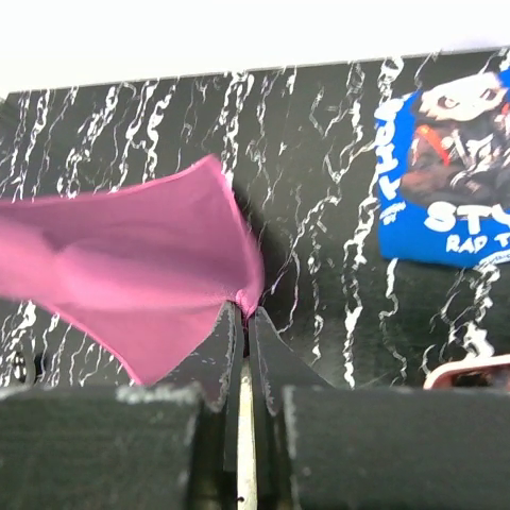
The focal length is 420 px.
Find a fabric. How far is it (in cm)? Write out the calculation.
Position in the image: (481, 165)
Opposite edges: (480, 73), (484, 262)
Apparent span = sqrt((484 - 480)^2 + (262 - 73)^2) = 189 px
Real span ≈ 20.8 cm
Depth = focal length * real span / apparent span = 420 * 20.8 / 189 = 46.2 cm
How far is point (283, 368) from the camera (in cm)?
8.8
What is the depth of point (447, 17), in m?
0.46
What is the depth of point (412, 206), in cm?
44.5
